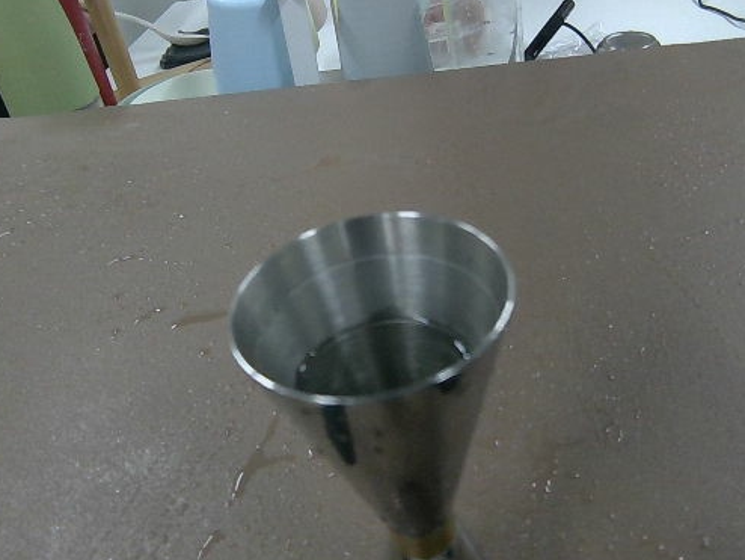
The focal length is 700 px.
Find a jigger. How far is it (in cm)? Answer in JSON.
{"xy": [371, 325], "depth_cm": 13.9}
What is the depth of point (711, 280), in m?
0.28
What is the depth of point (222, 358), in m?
0.28
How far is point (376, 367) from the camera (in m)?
0.14
